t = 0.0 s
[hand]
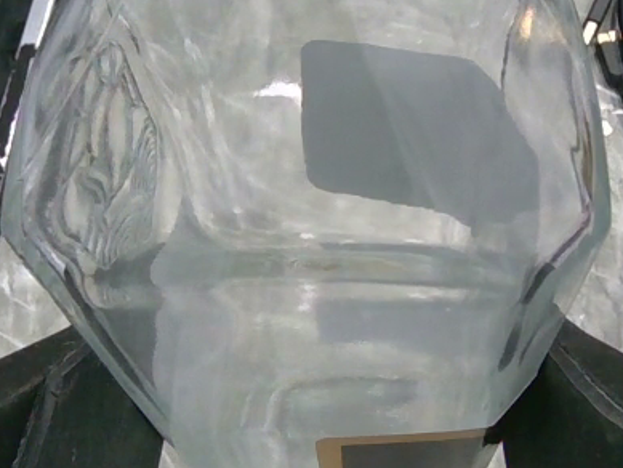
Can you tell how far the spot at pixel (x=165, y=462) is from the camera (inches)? 10.5 in
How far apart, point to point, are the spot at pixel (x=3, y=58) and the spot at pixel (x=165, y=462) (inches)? 7.7 in
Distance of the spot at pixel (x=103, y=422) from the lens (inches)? 4.1 in
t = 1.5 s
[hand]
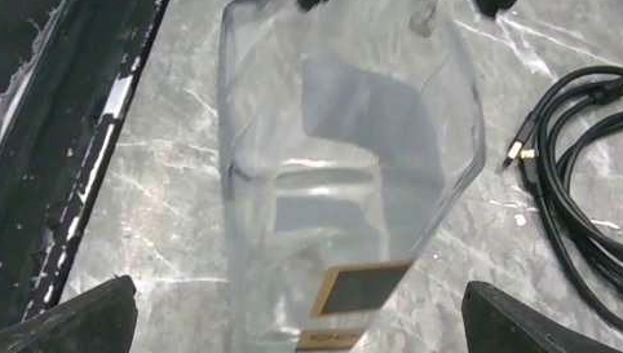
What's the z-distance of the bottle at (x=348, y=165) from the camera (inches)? 5.4 in
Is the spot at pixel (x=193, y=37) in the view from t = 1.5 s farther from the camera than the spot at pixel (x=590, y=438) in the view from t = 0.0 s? yes
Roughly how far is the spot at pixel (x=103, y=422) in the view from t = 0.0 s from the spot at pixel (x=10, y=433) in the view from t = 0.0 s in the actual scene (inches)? 1.0 in
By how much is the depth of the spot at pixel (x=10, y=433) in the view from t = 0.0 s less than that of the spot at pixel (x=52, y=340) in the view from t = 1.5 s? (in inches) 0.9 in
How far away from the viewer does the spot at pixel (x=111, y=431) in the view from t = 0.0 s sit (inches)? 4.3 in
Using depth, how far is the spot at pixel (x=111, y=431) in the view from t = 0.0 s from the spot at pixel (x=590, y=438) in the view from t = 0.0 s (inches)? 2.7 in
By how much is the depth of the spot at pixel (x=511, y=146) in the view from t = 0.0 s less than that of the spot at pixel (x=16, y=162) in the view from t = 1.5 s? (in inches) 10.5 in
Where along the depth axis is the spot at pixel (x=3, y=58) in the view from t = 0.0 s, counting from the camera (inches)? 12.8 in
